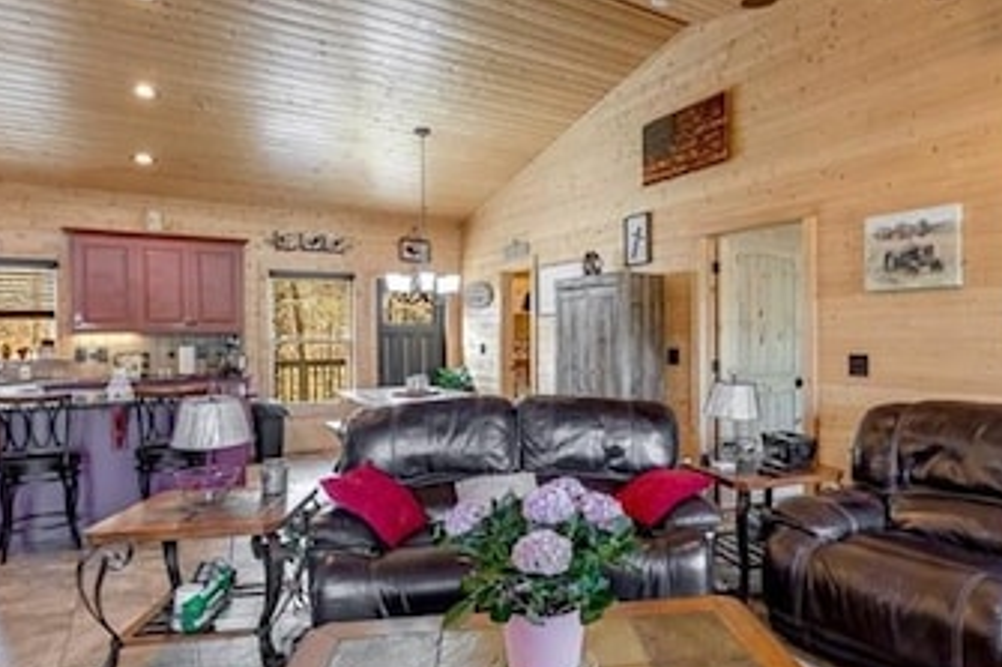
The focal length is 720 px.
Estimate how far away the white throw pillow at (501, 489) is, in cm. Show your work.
Edge pixels: (454, 493), (537, 480)
Actual size ≈ 39.2 cm
Size in the image = √((537 - 454)² + (493 - 480)²) = 84 px
Distance = focal length × actual size / size in the image = 720 × 39.2 / 84 = 336.0 cm
